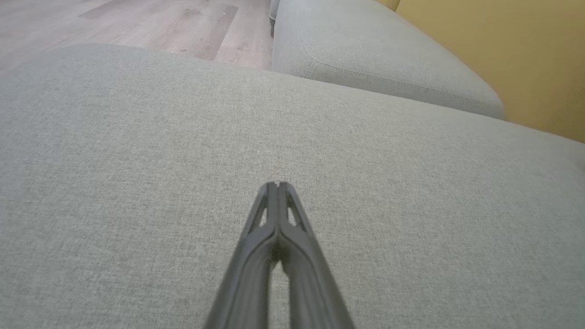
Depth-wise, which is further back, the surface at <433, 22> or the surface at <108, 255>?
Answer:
The surface at <433, 22>.
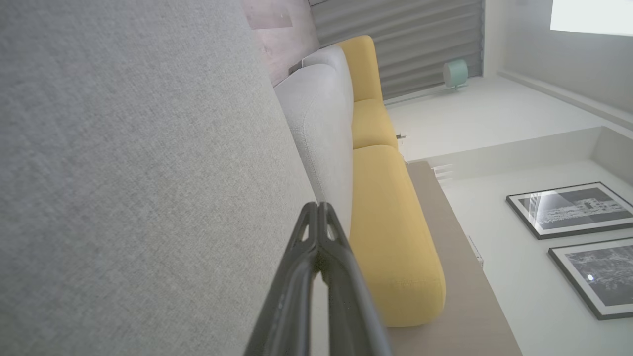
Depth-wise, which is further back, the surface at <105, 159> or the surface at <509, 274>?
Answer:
The surface at <509, 274>.
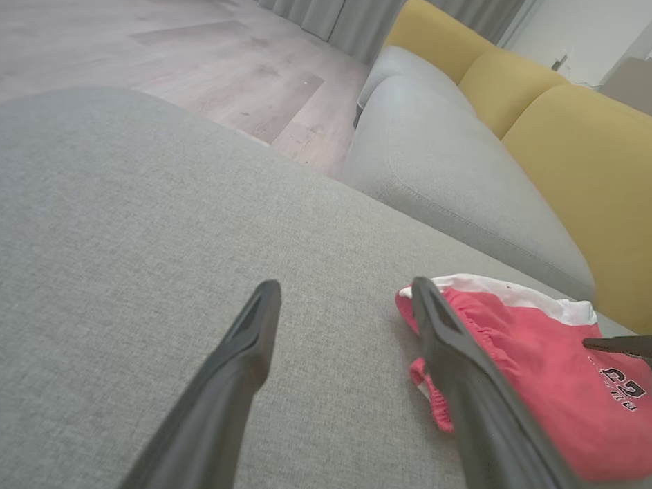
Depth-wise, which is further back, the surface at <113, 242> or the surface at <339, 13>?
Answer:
The surface at <339, 13>.
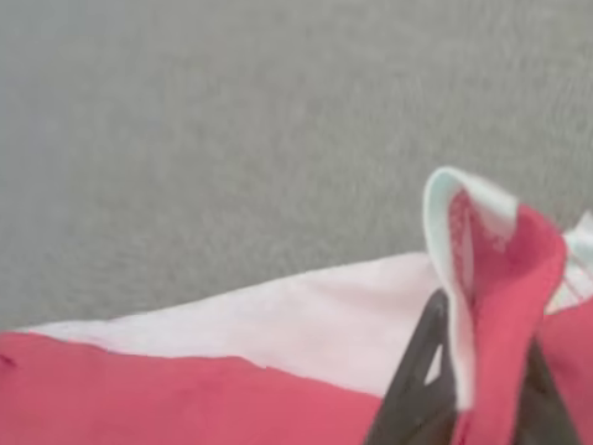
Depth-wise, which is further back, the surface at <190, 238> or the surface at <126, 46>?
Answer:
The surface at <126, 46>.
